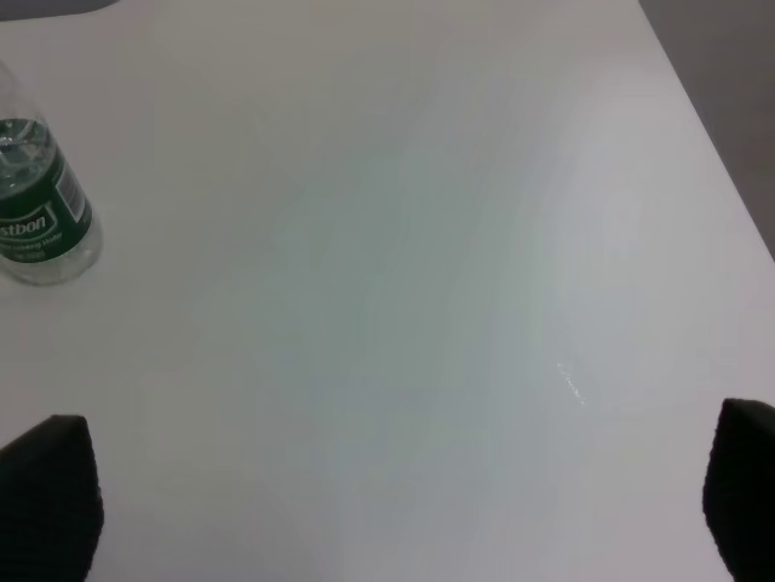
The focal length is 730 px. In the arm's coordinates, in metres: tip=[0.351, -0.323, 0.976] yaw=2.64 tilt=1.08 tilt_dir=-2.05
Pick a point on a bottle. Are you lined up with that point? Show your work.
Bottle: at (50, 224)
Going straight down, the gripper lands: below the image
Gap right in the image ~ -0.175 m
Gap up in the image ~ 0.206 m
Image right, in the arm's axes = (cos(yaw), sin(yaw)) = (cos(2.64), sin(2.64)) = (-0.877, 0.481)
Image up, in the arm's axes = (-sin(yaw), cos(yaw)) = (-0.481, -0.877)
Move = gap right * image right + gap up * image up = -0.175 * (-0.877, 0.481) + 0.206 * (-0.481, -0.877) = (0.054, -0.265) m
New position = tip + move = (0.351, -0.323) + (0.054, -0.265) = (0.405, -0.588) m
Distance to move = sqrt(0.054**2 + (-0.265)**2) = 0.270 m
Lined up (within 0.02 m)? 0.270 >= 0.02, so no
